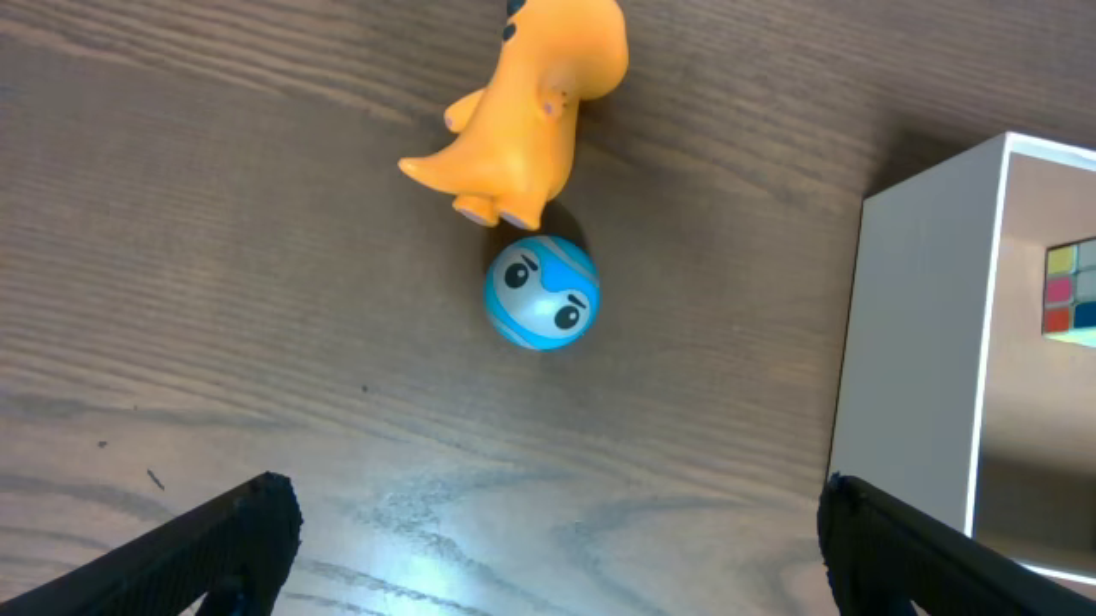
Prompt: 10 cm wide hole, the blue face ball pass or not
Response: yep

